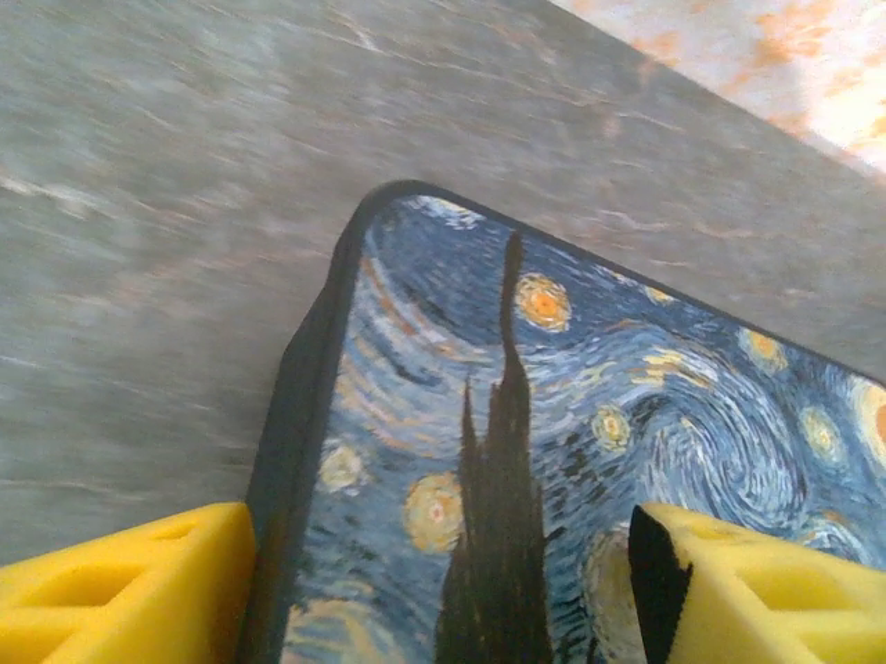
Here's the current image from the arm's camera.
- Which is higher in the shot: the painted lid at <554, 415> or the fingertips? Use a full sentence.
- In the shot, the painted lid at <554, 415> appears higher than the fingertips.
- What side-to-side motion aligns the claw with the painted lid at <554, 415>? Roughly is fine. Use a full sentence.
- The lateral offset of the painted lid at <554, 415> from the gripper fingertips is 2 cm right.
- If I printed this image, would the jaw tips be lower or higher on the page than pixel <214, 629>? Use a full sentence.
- In the image, the jaw tips appear higher than pixel <214, 629>.
